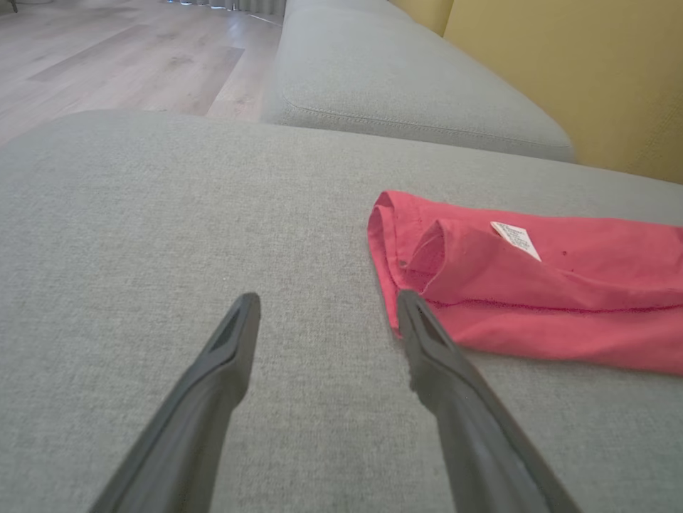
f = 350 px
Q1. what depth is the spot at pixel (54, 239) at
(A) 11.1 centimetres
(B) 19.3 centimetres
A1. (B)

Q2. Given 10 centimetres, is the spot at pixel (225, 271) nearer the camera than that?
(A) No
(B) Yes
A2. (A)

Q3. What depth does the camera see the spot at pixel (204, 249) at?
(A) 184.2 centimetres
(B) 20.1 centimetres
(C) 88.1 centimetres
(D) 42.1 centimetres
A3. (B)

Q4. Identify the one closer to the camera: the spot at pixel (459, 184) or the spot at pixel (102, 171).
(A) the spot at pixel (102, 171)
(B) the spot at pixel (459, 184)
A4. (A)

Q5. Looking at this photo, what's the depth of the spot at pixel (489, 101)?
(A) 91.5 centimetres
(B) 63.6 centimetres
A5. (B)

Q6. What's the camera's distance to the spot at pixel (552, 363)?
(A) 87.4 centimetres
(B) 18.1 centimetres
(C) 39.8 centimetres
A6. (B)

